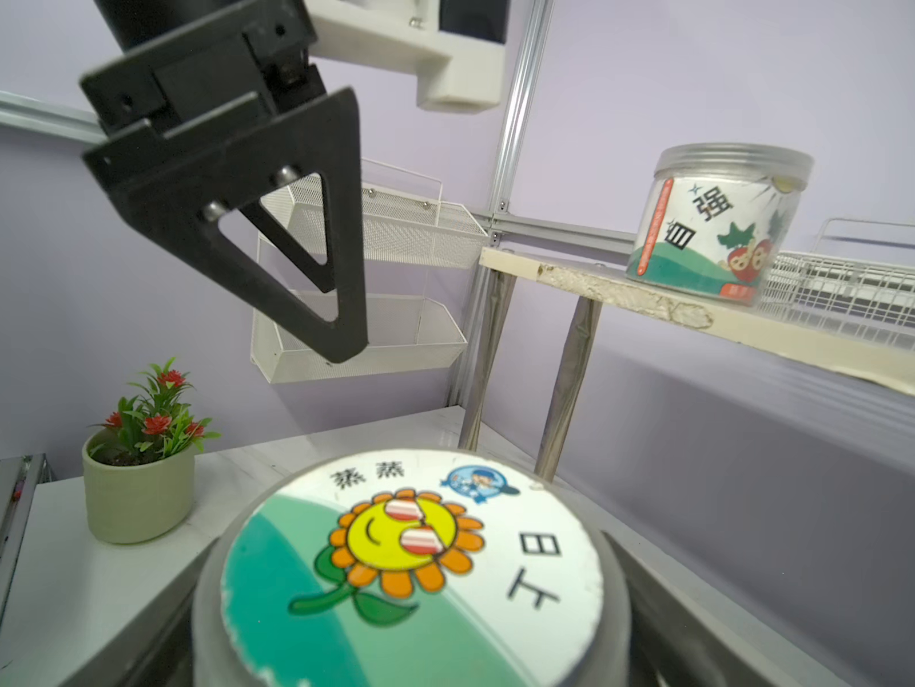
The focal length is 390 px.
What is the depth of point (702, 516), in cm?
54.3
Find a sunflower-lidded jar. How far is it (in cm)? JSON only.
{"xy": [728, 189], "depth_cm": 23.5}
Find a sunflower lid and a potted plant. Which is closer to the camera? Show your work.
Sunflower lid: at (411, 568), depth ≈ 6.9 cm
Potted plant: at (140, 451), depth ≈ 40.4 cm
Depths: 6.9 < 40.4
Closer: sunflower lid
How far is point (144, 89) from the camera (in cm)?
10.2
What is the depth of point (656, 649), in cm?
6.6
